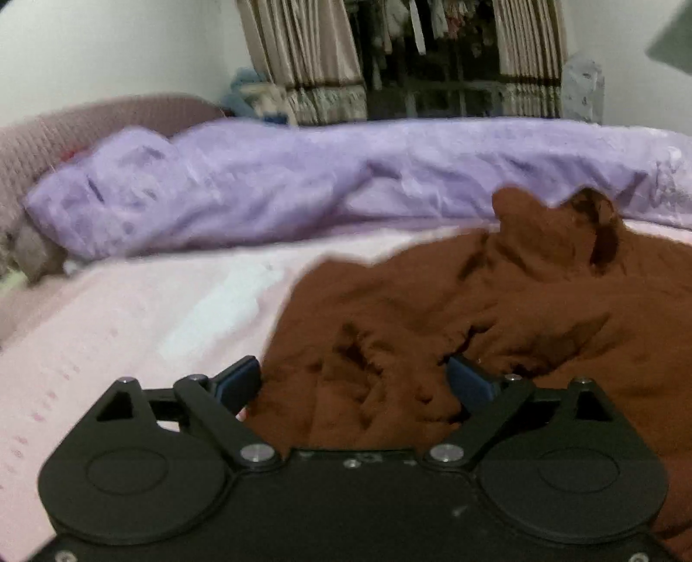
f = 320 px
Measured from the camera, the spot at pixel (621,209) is 31.6 cm away.
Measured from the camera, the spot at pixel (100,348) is 23.4 cm away.
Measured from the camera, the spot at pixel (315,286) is 20.0 cm away.
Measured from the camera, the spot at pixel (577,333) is 12.4 cm away.
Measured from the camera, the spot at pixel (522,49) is 167.7 cm away.
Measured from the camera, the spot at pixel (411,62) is 255.0 cm away.
